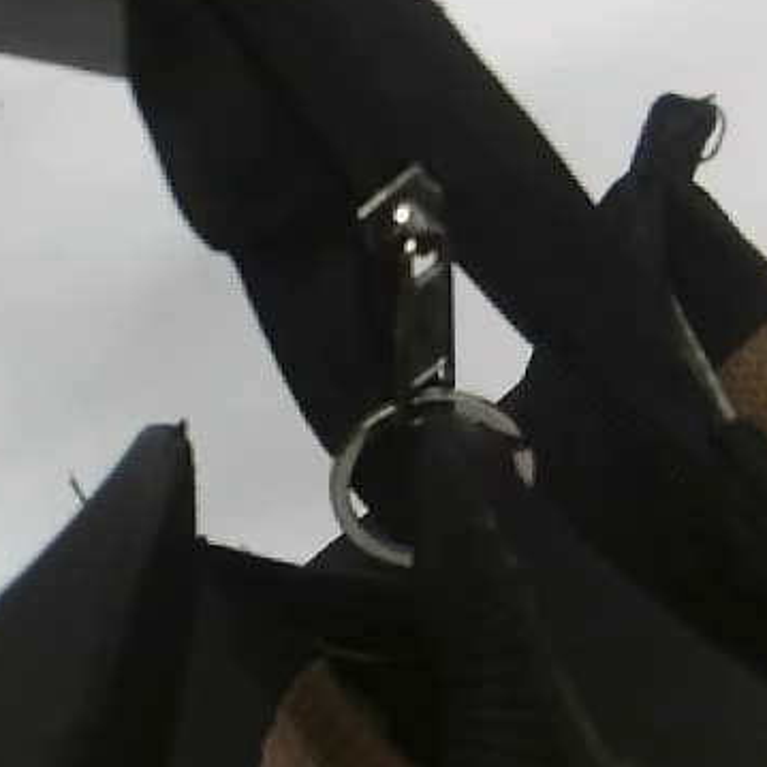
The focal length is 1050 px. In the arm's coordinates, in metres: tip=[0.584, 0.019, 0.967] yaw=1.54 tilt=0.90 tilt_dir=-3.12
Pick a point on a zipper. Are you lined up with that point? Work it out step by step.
Zipper: pixel (424, 298)
Going straight down, the gripper lands at: (345, 702)
Offset right in the image ~ 0.014 m
Offset up in the image ~ 0.015 m
Image right, in the arm's axes = (cos(yaw), sin(yaw)) = (cos(1.54), sin(1.54)) = (0.031, 1.000)
Image up, in the arm's axes = (-sin(yaw), cos(yaw)) = (-1.000, 0.031)
Move = offset right * image right + offset up * image up = 0.014 * (0.031, 1.000) + 0.015 * (-1.000, 0.031) = (-0.015, 0.014) m
Target = tip + move = (0.584, 0.019) + (-0.015, 0.014) = (0.569, 0.033) m
Length of the move = sqrt((-0.015)**2 + 0.014**2) = 0.021 m
Lined up (within 0.02 m)? 0.021 >= 0.02, so no
